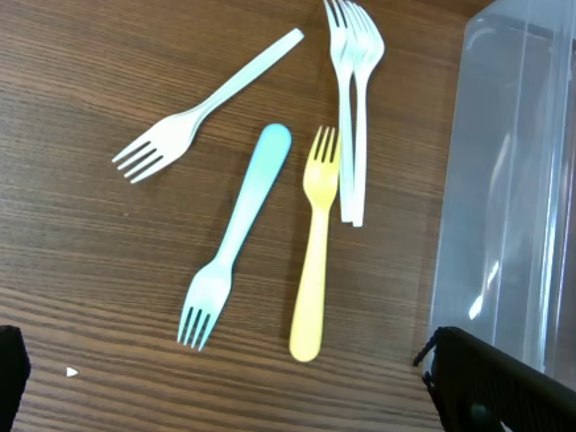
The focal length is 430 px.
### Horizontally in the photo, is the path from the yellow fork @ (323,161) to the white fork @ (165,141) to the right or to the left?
Left

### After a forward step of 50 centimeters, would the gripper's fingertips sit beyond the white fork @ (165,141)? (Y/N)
Y

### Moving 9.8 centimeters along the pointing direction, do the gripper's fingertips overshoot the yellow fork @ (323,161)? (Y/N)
N

